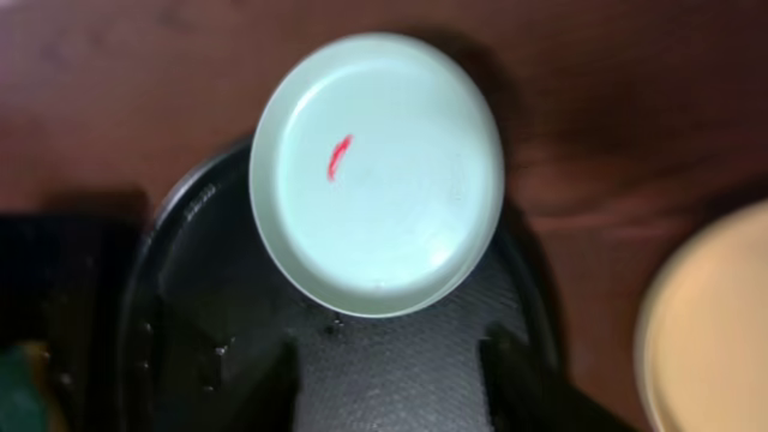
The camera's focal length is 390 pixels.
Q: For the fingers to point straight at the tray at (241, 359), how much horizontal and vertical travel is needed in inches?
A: 4.4 in left; 6.4 in down.
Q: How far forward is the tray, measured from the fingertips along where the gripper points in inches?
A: About 6.3 in.
